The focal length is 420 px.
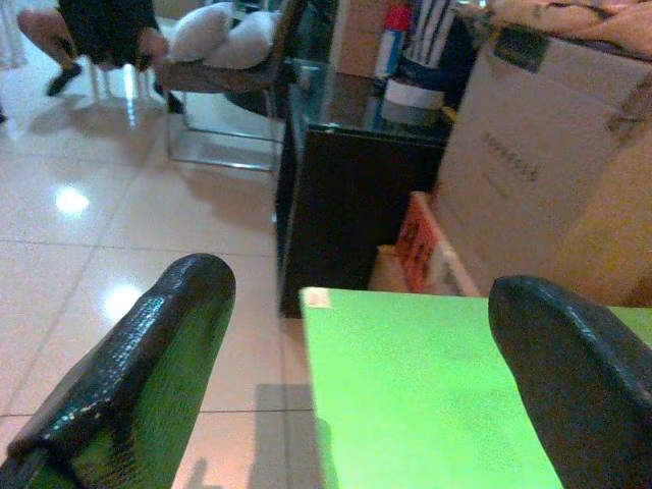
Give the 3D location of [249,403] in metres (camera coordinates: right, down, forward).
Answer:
(-0.174, 0.345, 0.891)

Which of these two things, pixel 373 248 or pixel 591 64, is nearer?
pixel 591 64

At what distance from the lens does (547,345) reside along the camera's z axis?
0.261 ft

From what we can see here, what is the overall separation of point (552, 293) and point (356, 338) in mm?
300

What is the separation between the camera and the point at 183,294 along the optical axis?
76 mm

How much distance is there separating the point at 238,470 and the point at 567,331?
2.808 ft

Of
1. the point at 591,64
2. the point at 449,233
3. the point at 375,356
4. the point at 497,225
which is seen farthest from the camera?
the point at 449,233

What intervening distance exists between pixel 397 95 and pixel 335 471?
0.85 metres

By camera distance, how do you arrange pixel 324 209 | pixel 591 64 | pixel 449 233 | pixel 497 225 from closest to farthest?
pixel 591 64 → pixel 497 225 → pixel 449 233 → pixel 324 209

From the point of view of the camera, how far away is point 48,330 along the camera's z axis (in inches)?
36.39

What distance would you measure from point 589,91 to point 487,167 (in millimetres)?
189

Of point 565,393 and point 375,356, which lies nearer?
point 565,393

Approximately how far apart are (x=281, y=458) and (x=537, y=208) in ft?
2.19

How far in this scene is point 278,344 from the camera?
102.3 cm

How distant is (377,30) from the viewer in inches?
40.03

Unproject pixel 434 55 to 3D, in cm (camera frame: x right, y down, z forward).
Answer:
(23.9, -43.1, 93.6)

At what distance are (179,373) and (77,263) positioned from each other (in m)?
1.20

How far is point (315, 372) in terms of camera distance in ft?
1.09

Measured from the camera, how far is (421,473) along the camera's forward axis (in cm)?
28.0

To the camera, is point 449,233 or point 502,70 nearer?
point 502,70

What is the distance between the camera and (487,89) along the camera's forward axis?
63.4 cm

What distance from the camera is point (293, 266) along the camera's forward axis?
93.6 cm

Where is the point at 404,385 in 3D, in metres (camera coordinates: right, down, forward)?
(0.062, 0.116, 0.339)
